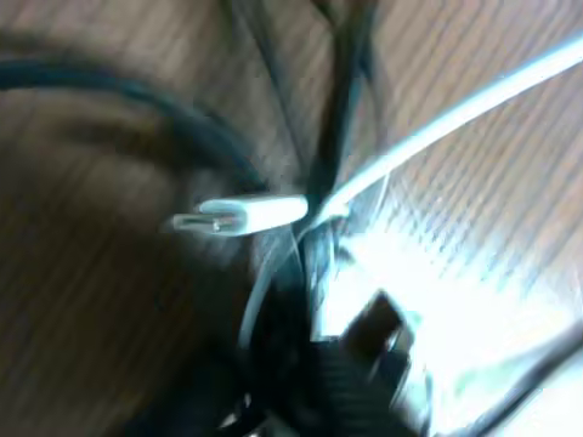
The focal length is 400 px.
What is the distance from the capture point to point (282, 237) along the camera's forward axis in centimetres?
9.6

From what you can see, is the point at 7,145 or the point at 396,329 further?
the point at 396,329

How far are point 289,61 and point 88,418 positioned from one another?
0.095 metres

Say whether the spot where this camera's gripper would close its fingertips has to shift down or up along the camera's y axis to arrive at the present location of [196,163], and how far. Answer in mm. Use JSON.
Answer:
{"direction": "up", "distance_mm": 46}

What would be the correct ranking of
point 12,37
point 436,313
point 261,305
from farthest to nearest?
point 436,313 → point 261,305 → point 12,37

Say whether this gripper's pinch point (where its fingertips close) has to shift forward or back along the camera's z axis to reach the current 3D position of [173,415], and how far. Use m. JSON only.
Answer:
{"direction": "back", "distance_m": 0.037}

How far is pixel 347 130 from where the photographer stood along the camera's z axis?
10.1 cm

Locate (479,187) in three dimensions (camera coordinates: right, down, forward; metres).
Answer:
(0.055, -0.009, 0.119)

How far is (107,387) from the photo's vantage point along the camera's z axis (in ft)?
0.291

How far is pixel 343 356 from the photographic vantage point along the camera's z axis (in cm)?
8.1

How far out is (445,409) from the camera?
128mm

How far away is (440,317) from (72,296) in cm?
10.1

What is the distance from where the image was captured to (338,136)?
0.100m

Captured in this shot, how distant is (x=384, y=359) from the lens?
11.4cm

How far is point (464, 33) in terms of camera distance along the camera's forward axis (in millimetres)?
109

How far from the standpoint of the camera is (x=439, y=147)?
111 millimetres

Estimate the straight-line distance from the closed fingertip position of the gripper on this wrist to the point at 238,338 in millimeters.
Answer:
9

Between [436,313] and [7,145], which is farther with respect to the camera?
[436,313]

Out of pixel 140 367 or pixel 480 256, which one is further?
pixel 480 256

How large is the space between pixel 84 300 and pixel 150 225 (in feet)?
0.071

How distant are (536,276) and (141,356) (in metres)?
0.125

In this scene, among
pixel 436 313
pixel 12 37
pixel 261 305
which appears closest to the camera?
pixel 12 37

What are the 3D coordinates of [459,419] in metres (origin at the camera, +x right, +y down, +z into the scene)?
(0.055, 0.066, 0.131)

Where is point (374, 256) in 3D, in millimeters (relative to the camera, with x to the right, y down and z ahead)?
(23, 10, 109)

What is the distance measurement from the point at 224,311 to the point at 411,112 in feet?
0.232

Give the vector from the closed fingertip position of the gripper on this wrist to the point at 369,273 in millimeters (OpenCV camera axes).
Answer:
(27, -19, 14)
